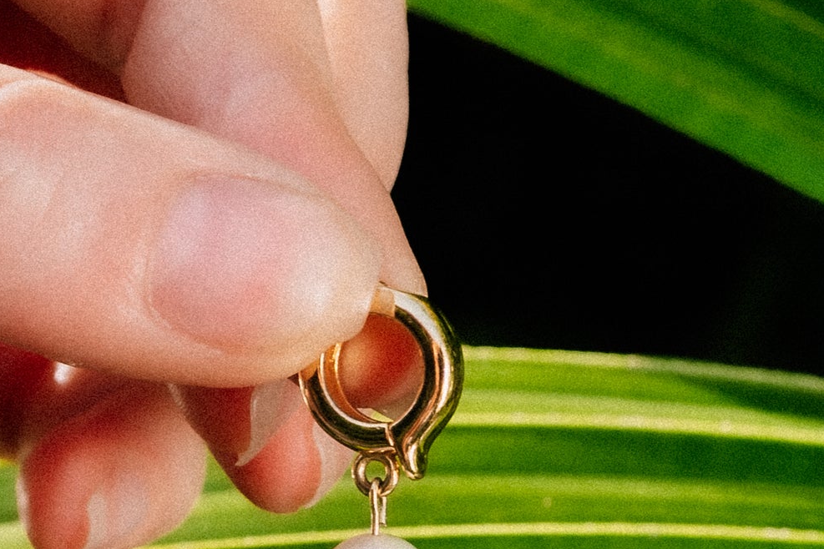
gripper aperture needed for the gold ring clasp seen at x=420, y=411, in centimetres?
1.1 centimetres.
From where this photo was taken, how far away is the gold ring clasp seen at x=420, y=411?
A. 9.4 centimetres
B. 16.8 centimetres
B
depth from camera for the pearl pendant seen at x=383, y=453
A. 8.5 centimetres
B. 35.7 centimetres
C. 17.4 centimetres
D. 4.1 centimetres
C
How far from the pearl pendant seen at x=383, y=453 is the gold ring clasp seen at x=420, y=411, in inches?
0.3 inches.
